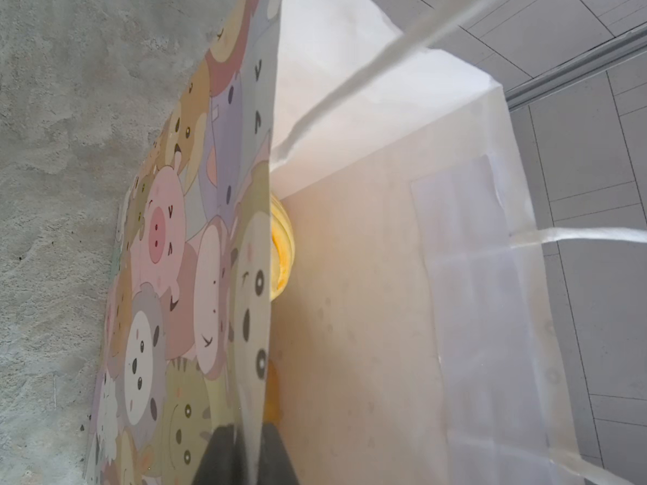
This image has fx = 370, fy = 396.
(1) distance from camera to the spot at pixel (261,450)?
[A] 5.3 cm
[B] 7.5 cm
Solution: [B]
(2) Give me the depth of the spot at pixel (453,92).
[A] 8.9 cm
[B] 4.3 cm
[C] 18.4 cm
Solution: [C]
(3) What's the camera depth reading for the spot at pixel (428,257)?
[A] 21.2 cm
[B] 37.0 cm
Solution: [A]
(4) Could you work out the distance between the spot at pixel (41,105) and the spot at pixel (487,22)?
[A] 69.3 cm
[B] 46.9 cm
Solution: [A]
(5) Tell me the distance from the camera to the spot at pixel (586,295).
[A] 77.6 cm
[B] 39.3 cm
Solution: [A]
